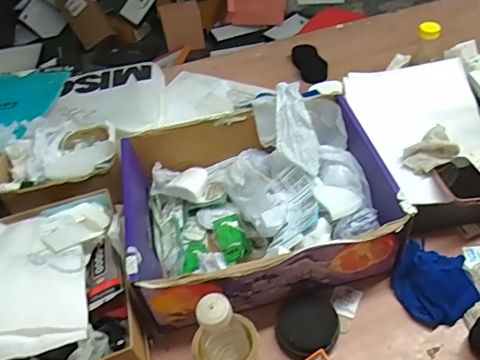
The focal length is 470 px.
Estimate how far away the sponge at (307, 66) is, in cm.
118.2
